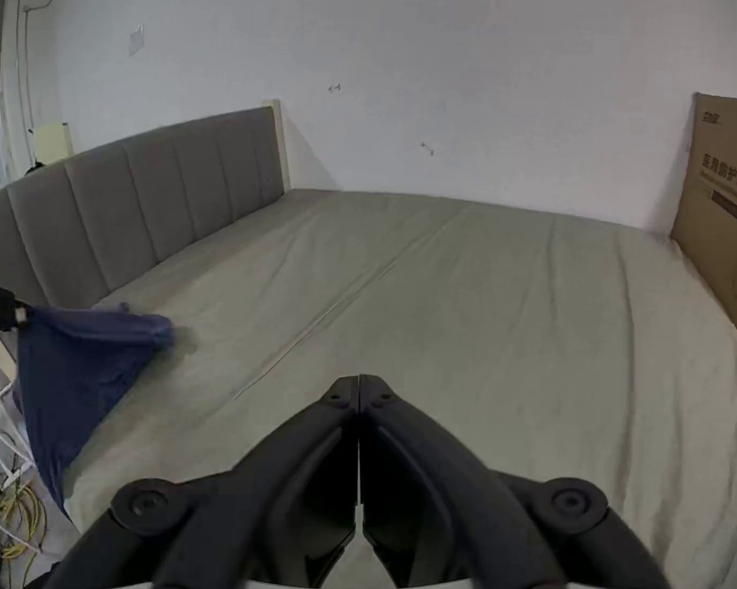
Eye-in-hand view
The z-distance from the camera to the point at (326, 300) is 54.4 centimetres.
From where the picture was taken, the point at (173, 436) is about 31.5 centimetres away.
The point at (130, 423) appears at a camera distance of 32.2 centimetres.
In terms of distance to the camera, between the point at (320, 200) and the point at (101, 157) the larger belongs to the point at (320, 200).
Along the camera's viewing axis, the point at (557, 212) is 84.5 centimetres out.
